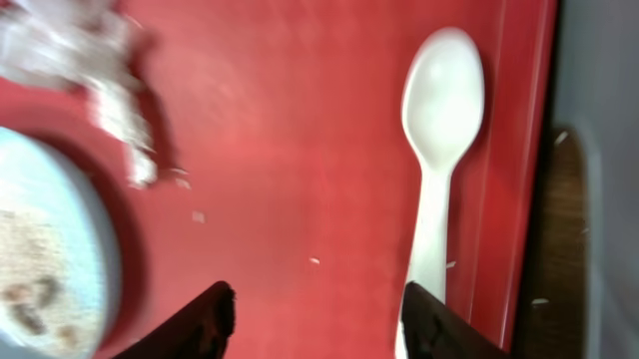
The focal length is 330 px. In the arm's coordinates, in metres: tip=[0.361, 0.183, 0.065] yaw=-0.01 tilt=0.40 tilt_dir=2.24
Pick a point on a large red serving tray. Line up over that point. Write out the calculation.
Large red serving tray: at (274, 74)
Spot straight below the gripper: (354, 228)
Offset right in the image ~ -0.044 m
Offset up in the image ~ 0.080 m
Image right, in the arm's axes = (cos(yaw), sin(yaw)) = (cos(-0.01), sin(-0.01)) = (1.000, -0.010)
Image up, in the arm's axes = (-sin(yaw), cos(yaw)) = (0.010, 1.000)
Move = offset right * image right + offset up * image up = -0.044 * (1.000, -0.010) + 0.080 * (0.010, 1.000) = (-0.043, 0.080) m
Target = tip + move = (0.361, 0.183) + (-0.043, 0.080) = (0.318, 0.263) m
Length of the move = sqrt((-0.043)**2 + 0.080**2) = 0.091 m
Lined up already (within 0.02 m)? 0.091 >= 0.02, so no
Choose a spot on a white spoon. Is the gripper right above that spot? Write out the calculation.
White spoon: at (442, 106)
Spot straight below the gripper: (354, 228)
Offset right in the image ~ 0.039 m
Offset up in the image ~ 0.061 m
Image right, in the arm's axes = (cos(yaw), sin(yaw)) = (cos(-0.01), sin(-0.01)) = (1.000, -0.010)
Image up, in the arm's axes = (-sin(yaw), cos(yaw)) = (0.010, 1.000)
Move = offset right * image right + offset up * image up = 0.039 * (1.000, -0.010) + 0.061 * (0.010, 1.000) = (0.040, 0.061) m
Target = tip + move = (0.361, 0.183) + (0.040, 0.061) = (0.401, 0.244) m
Length of the move = sqrt(0.040**2 + 0.061**2) = 0.073 m
Lined up (within 0.02 m)? 0.073 >= 0.02, so no
